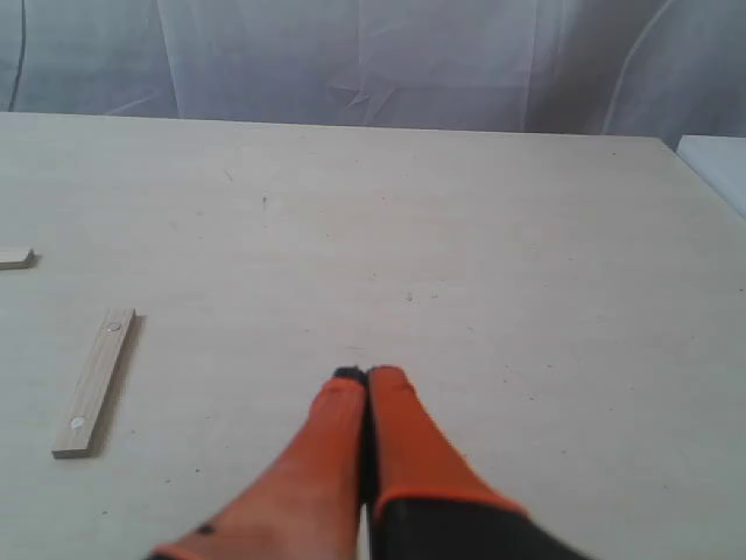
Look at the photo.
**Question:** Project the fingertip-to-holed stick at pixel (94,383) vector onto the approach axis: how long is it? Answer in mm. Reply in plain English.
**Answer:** Roughly 195mm.

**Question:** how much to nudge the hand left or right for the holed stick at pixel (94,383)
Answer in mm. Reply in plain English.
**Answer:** Roughly 161mm left.

